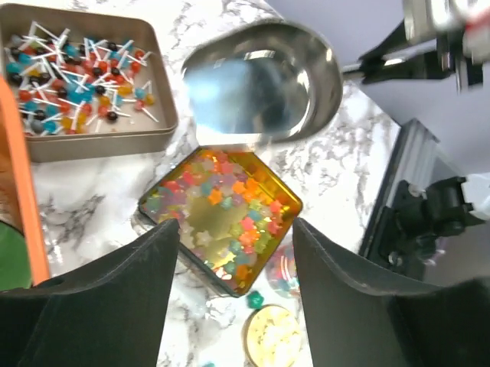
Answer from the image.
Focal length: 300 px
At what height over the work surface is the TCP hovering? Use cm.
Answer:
26.3 centimeters
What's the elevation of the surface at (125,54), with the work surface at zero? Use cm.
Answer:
1.6 centimeters
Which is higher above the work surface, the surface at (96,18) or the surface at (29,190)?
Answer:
the surface at (29,190)
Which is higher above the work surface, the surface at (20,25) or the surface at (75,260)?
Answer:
the surface at (20,25)
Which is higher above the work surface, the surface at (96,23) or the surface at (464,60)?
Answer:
the surface at (464,60)
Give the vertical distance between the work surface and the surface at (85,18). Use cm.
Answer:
4.8 centimeters
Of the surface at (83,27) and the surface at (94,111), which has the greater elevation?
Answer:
the surface at (83,27)
